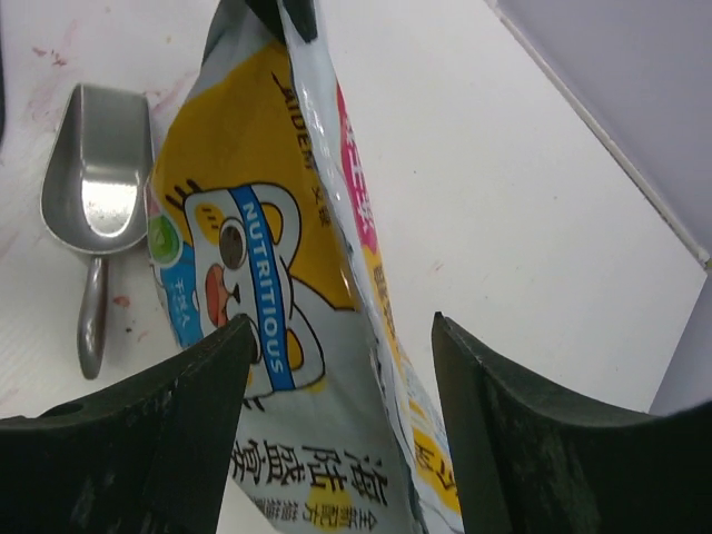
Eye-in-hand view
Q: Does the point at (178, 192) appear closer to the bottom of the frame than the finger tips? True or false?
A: False.
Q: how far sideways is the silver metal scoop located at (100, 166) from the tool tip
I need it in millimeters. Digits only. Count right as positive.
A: -211
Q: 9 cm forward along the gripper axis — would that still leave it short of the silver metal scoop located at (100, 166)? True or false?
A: True.
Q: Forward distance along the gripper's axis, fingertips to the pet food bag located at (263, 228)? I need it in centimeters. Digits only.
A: 6.0
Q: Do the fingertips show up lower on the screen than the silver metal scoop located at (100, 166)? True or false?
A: True.
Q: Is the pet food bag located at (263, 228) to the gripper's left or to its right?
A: left
